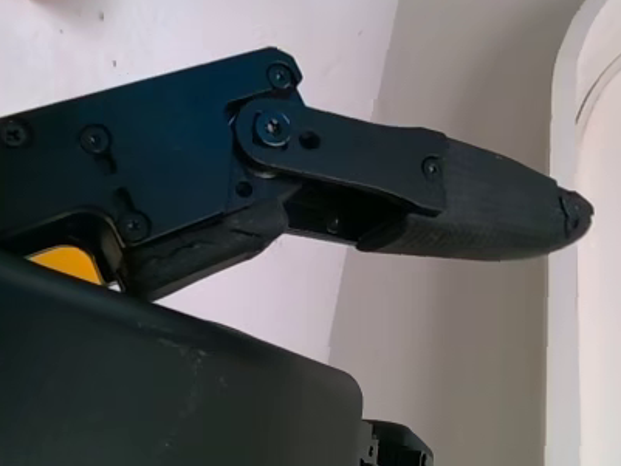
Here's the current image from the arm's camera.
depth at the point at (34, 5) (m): 0.284
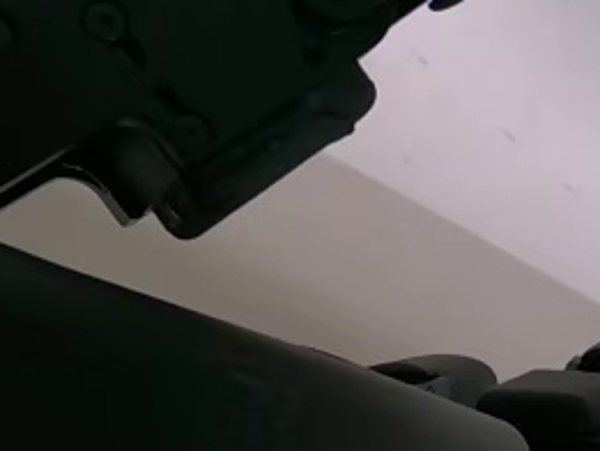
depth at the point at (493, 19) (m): 0.366
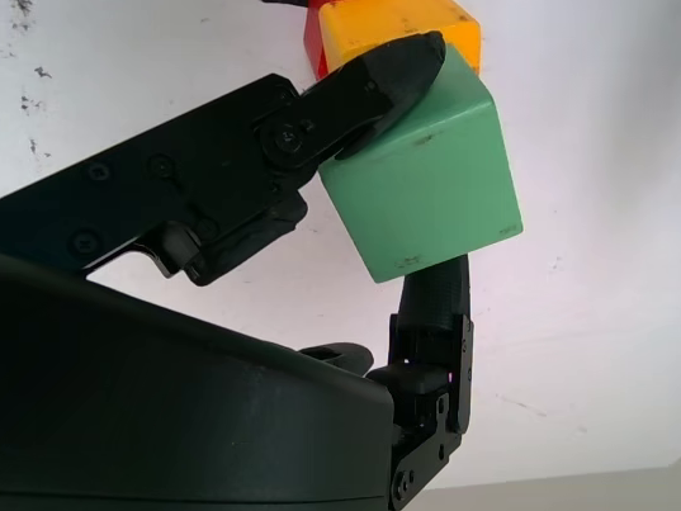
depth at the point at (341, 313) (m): 0.393
